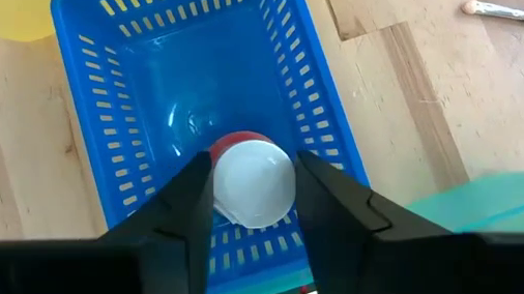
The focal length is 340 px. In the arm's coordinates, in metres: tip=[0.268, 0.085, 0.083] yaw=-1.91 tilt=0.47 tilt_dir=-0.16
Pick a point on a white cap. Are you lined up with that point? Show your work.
White cap: pixel (254, 171)
Going straight down, the gripper lands at: (260, 169)
Offset right in the image ≈ -0.002 m
Offset up in the image ≈ -0.001 m
Image right, in the arm's axes = (cos(yaw), sin(yaw)) = (cos(-1.91), sin(-1.91)) = (-0.333, -0.943)
Image up, in the arm's axes = (-sin(yaw), cos(yaw)) = (0.943, -0.333)
Move = offset right × image right + offset up × image up = -0.002 × (-0.333, -0.943) + (-0.001) × (0.943, -0.333) = (0.000, 0.002) m
New position = tip + move = (0.268, 0.085) + (0.000, 0.002) = (0.268, 0.087) m
Distance to move = √(0.000² + 0.002²) = 0.002 m
Lined up (within 0.02 m)? 0.002 < 0.02, so yes
